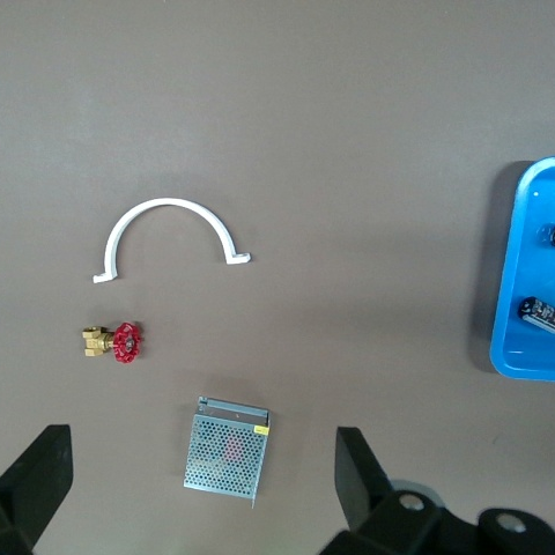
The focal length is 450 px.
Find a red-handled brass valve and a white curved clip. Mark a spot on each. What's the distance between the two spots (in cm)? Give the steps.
Red-handled brass valve: pixel (124, 340), depth ≈ 56.4 cm
White curved clip: pixel (110, 251), depth ≈ 56.1 cm
Gap in the image plane ≈ 11.3 cm
Depth gap = 56.4 − 56.1 = 0.3 cm
Straight-line distance = √(gap in the image plane² + depth gap²) = √(11.3² + 0.3²) = 11.3 cm
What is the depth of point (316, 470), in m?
0.62
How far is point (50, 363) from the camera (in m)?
0.62
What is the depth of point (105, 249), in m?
0.58
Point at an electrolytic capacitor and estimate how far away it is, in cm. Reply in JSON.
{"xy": [534, 311], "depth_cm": 52.9}
